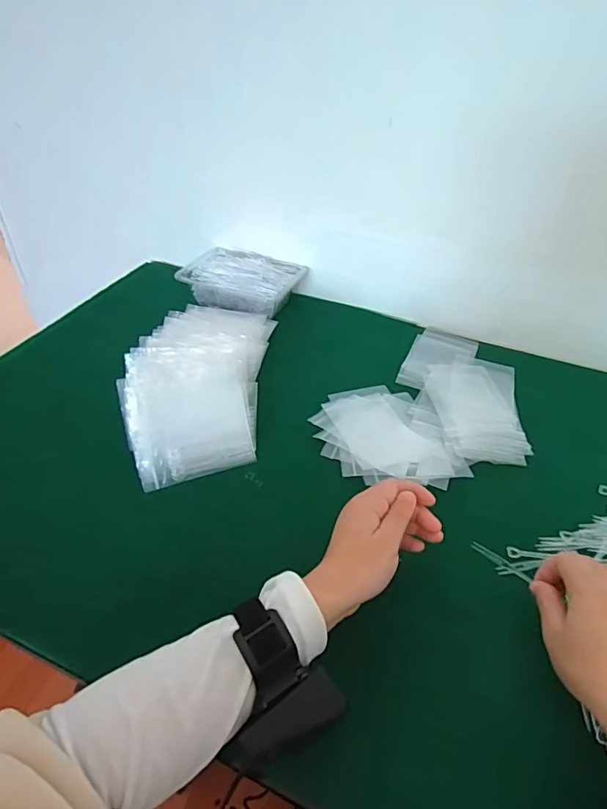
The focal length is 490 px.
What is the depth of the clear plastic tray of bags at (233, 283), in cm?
77.6
